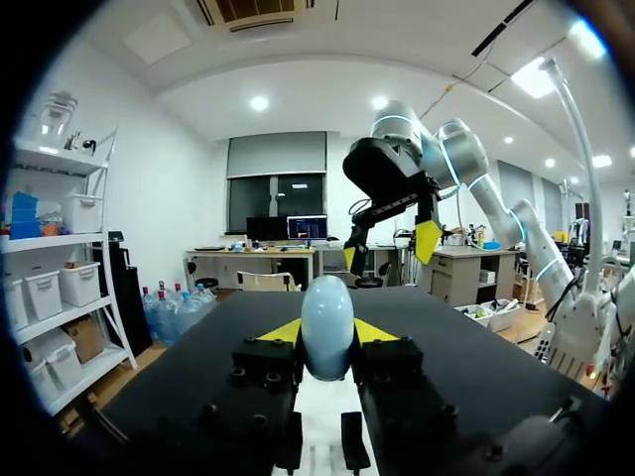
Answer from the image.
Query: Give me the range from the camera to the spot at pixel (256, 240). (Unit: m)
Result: 2.454
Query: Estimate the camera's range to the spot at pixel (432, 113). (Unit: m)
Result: 2.026
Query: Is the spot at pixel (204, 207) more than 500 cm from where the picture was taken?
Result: no
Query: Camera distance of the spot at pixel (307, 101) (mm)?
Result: 1997
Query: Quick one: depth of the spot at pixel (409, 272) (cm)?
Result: 247.0
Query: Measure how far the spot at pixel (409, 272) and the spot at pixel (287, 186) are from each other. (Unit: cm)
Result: 204.6
